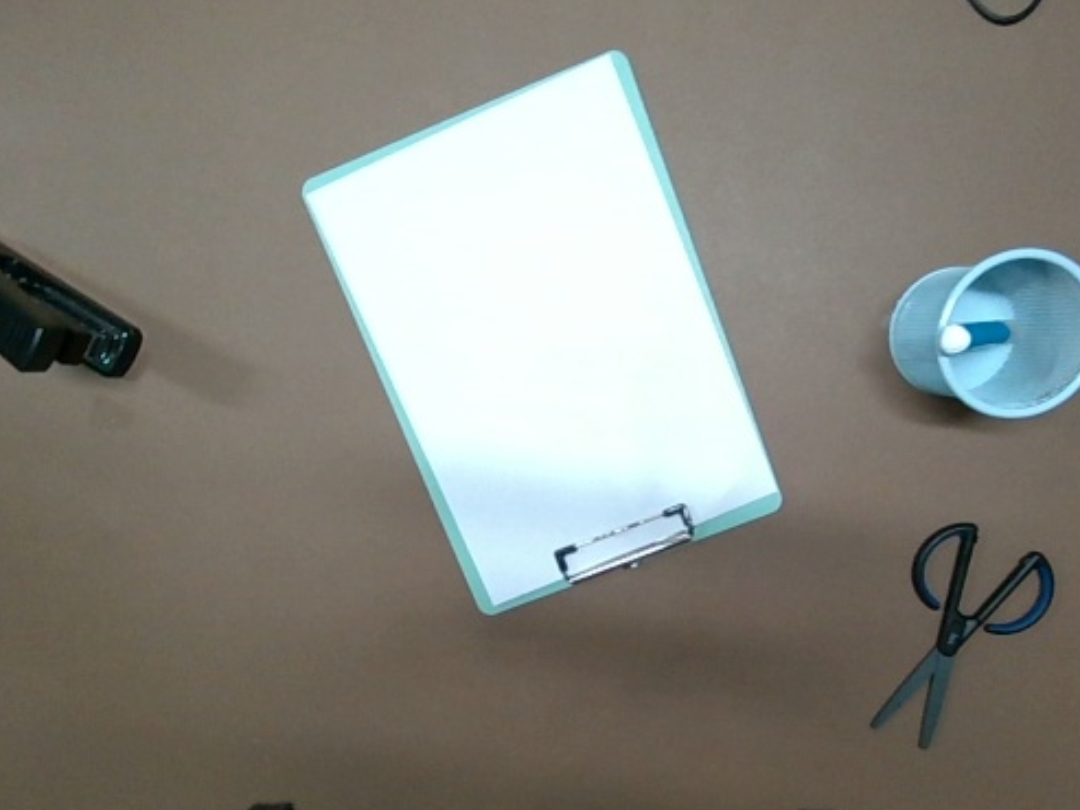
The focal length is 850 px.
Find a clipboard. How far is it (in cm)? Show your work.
Pixel: (509, 246)
Edges: (460, 115), (630, 566)
Span in the image = √((630 − 460)² + (566 − 115)²) = 482 px
Actual span ≈ 30.9 cm
Distance = focal length × actual span ÷ span in the image = 850 × 30.9 ÷ 482 = 54.5 cm
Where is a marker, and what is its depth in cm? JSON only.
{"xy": [962, 333], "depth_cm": 43.4}
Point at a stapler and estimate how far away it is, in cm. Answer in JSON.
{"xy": [27, 311], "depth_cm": 47.9}
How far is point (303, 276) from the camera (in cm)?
55.3
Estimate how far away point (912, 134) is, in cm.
52.6
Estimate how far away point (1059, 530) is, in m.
0.572
